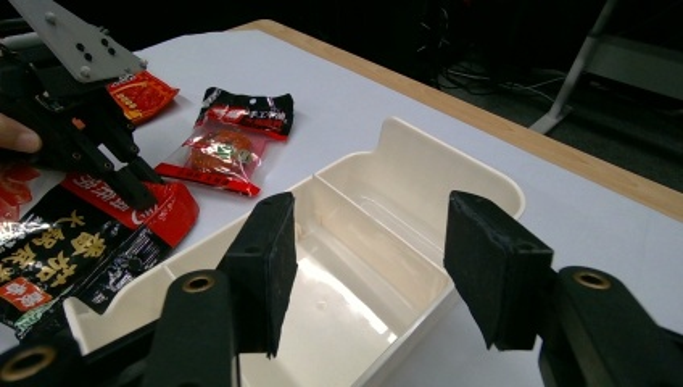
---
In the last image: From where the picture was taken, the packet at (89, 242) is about 27.8 centimetres away.
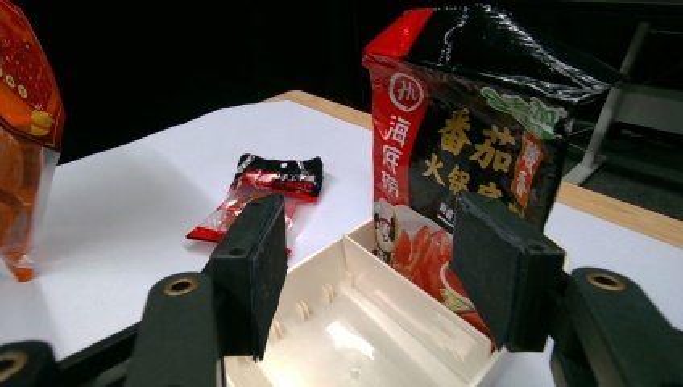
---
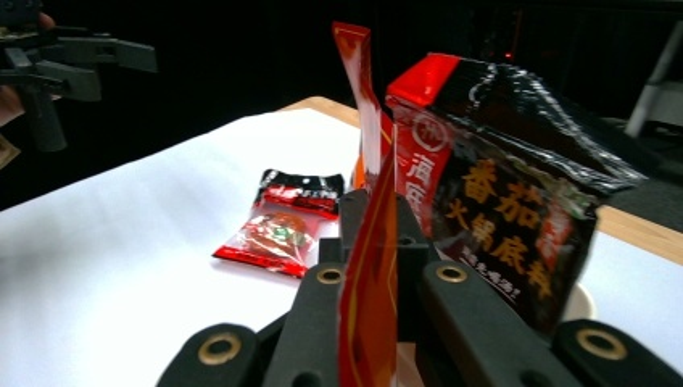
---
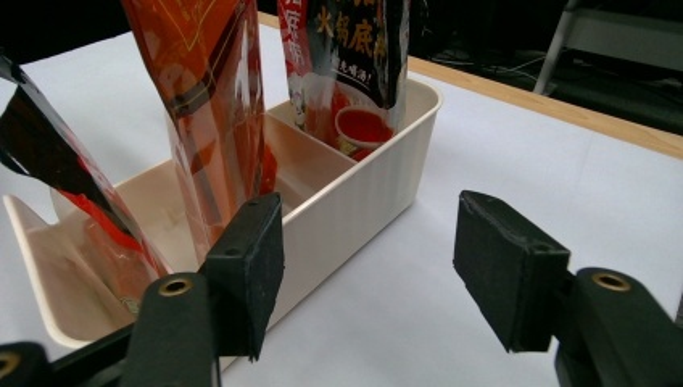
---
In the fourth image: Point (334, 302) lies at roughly 22.5 centimetres from the camera.
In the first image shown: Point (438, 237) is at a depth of 28.5 centimetres.
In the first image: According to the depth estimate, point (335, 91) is 47.7 centimetres from the camera.
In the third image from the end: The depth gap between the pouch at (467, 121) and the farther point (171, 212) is 22.8 centimetres.
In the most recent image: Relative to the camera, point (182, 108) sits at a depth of 10.6 centimetres.
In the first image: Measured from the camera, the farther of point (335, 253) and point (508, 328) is point (335, 253).
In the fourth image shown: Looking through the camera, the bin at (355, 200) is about 19.5 centimetres away.
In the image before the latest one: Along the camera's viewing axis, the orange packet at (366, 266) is 6.1 centimetres out.
